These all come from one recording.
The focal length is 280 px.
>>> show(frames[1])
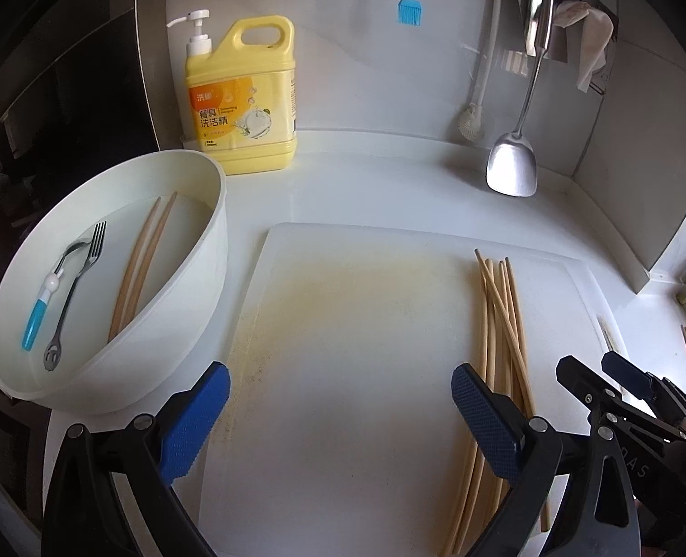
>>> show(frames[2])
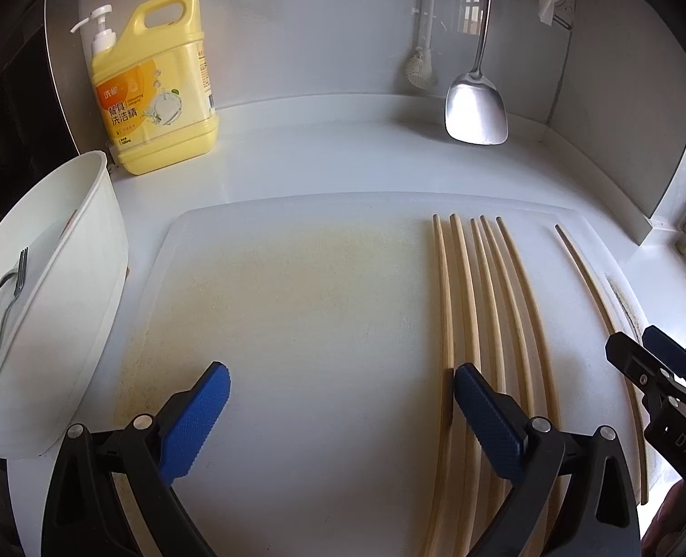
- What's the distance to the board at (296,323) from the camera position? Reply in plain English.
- Its depth is about 13 centimetres.
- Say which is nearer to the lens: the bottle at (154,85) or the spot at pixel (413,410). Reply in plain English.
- It's the spot at pixel (413,410).
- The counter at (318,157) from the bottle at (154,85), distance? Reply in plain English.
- 20 centimetres or so.
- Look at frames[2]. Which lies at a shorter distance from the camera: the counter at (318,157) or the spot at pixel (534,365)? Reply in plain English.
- Closer: the spot at pixel (534,365)
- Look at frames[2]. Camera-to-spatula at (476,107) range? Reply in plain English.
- Somewhere near 26 centimetres.
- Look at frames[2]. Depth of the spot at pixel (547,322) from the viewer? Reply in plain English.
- It's 13 centimetres away.
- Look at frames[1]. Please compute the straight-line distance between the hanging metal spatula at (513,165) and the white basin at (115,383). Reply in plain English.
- The distance is about 49 centimetres.
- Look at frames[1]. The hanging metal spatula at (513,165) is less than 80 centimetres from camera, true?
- yes
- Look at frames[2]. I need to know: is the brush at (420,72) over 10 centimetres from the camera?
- yes
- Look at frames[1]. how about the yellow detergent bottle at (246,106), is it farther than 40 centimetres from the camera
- no
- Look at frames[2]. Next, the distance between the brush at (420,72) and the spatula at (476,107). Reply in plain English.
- roughly 9 centimetres
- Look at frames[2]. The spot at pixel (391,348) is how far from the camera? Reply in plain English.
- About 12 centimetres.
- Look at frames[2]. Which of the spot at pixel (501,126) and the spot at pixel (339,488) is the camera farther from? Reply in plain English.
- Probably the spot at pixel (501,126).
